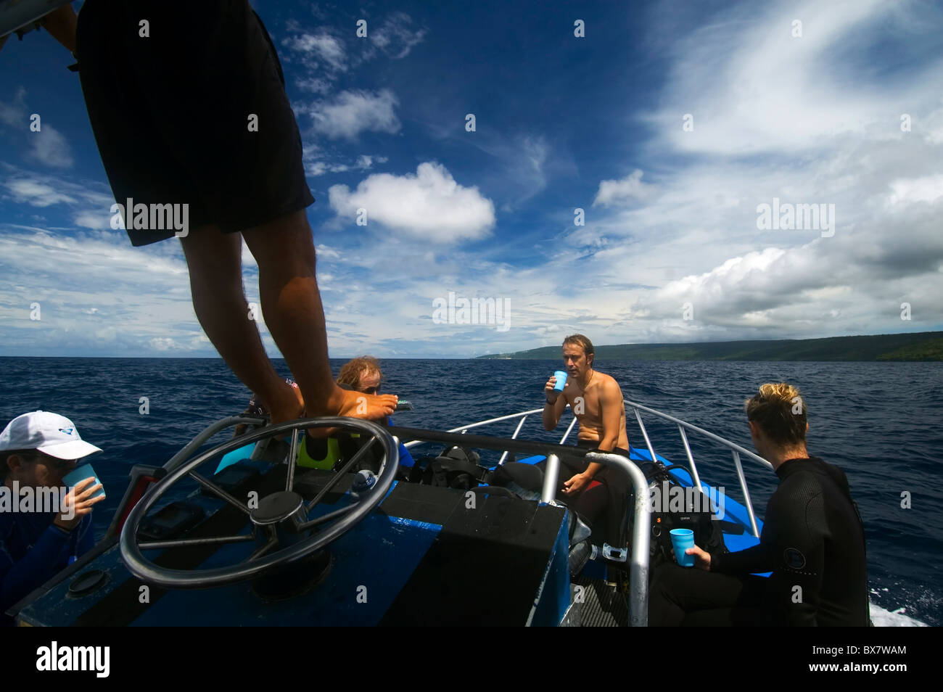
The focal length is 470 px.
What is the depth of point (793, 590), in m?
1.640
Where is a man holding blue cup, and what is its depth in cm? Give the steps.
Location: (785, 544)
Edges: (738, 623), (804, 401)
Apparent size = √((804 − 738)² + (623 − 401)²) = 232 px
Actual size ≈ 85.0 cm
Depth = focal length × actual size / apparent size = 470 × 85.0 / 232 = 172.2 cm
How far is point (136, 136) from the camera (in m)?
1.102
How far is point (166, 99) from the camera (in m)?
0.952
